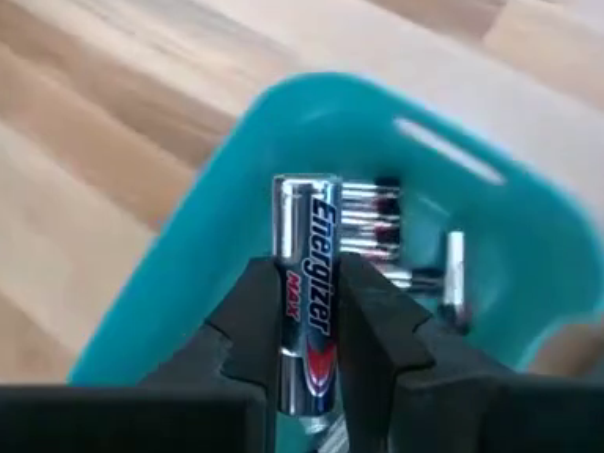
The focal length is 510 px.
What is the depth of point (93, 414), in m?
0.04
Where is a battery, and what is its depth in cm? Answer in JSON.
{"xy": [307, 192], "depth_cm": 10.4}
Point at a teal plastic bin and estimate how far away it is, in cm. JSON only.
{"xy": [327, 123], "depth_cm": 23.8}
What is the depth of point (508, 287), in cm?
23.4
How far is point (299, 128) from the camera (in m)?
0.24
